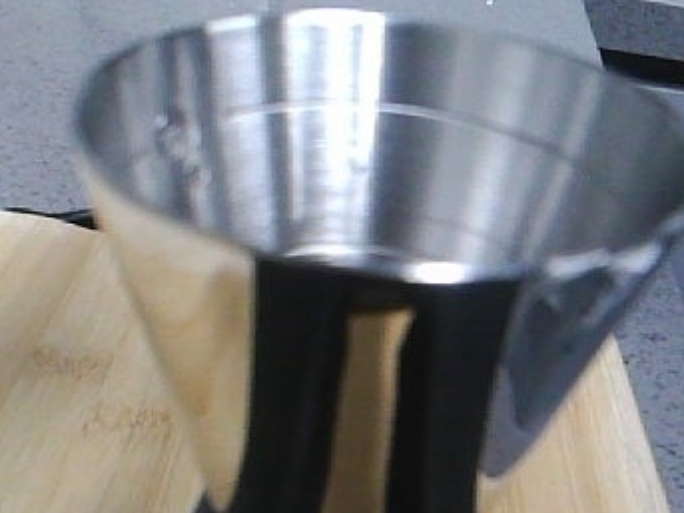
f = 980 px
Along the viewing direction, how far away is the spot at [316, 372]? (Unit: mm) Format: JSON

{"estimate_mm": 69}

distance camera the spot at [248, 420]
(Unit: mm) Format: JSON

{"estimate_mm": 75}

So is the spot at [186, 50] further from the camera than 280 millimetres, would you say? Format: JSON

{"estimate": false}

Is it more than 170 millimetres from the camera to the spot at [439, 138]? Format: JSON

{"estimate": false}

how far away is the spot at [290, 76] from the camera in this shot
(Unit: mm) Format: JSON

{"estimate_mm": 126}

